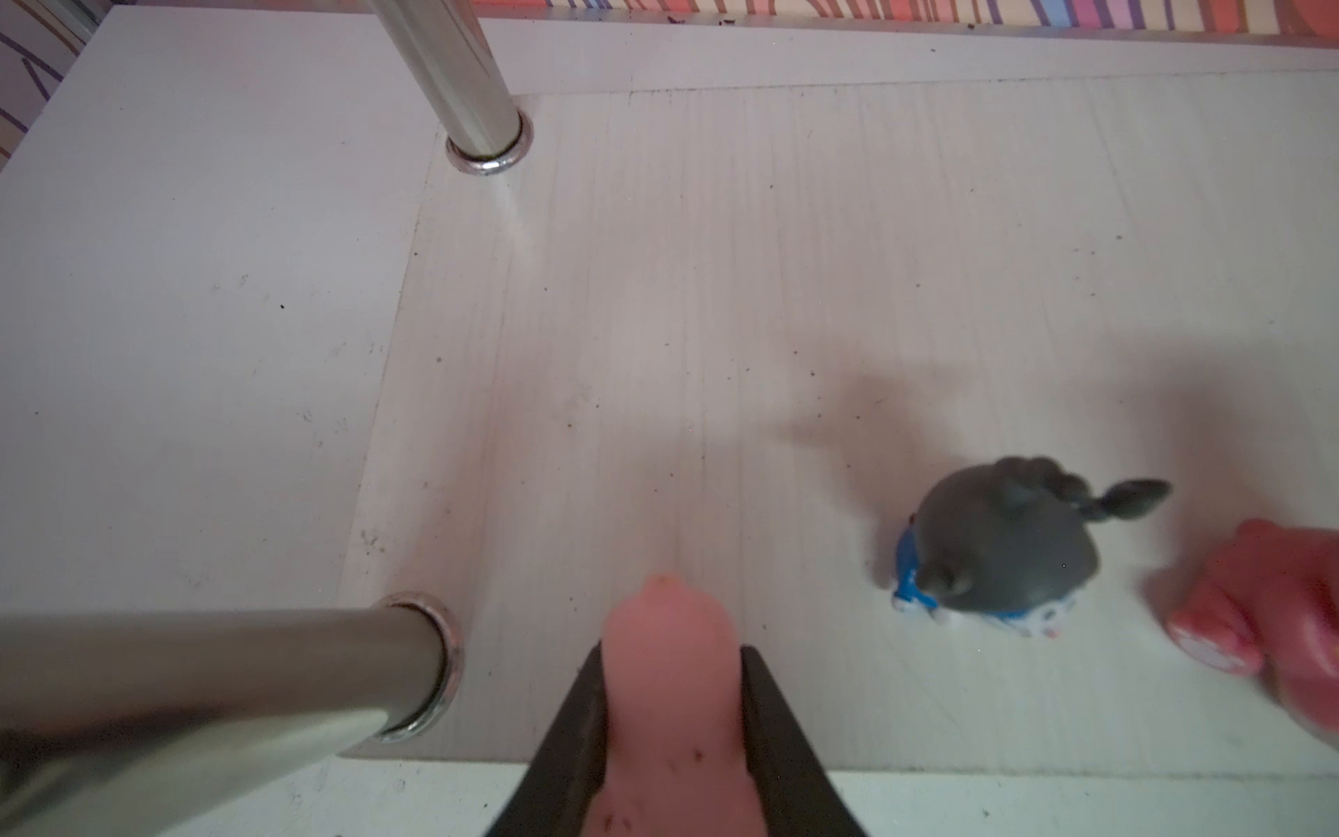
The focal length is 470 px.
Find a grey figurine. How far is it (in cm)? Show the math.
Pixel: (997, 553)
Endpoints: (1011, 630), (1045, 458)
Apparent size = sqrt((1045 - 1011)**2 + (630 - 458)**2) = 175 px
Physical size ~ 3.1 cm
Distance = focal length * physical size / apparent size = 470 * 3.1 / 175 = 8.3 cm
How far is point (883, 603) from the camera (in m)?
0.12
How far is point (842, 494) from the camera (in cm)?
12.5
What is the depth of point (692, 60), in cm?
27.7
